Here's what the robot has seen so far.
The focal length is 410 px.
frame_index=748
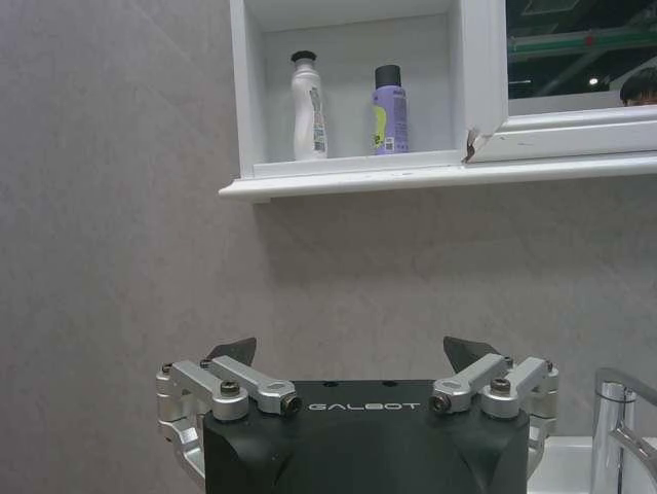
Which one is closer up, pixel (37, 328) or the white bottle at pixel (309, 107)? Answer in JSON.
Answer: {"result": "white bottle at pixel (309, 107)"}
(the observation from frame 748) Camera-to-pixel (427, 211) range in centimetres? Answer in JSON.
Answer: {"result_cm": 44.2}
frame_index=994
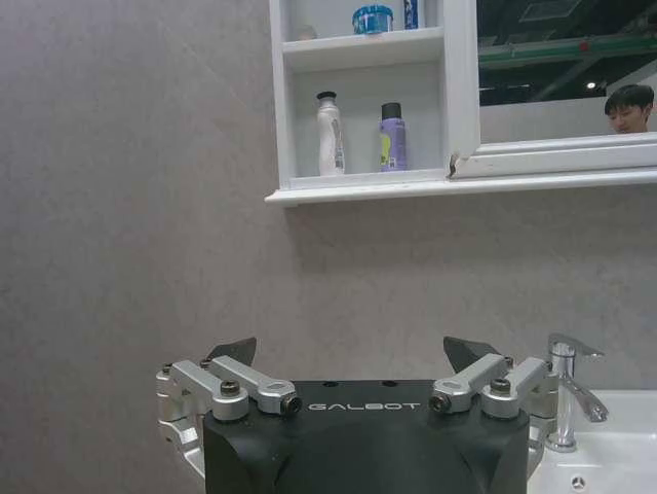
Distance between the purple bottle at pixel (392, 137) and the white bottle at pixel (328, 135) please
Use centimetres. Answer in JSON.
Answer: {"result_cm": 8.5}
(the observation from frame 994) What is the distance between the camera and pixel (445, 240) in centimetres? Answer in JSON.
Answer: {"result_cm": 59.5}
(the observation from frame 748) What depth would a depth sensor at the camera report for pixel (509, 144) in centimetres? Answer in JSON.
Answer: {"result_cm": 34.6}
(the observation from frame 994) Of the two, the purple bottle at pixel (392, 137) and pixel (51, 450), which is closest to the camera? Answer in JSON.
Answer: {"result": "purple bottle at pixel (392, 137)"}
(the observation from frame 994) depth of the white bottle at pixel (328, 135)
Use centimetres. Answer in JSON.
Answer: {"result_cm": 53.8}
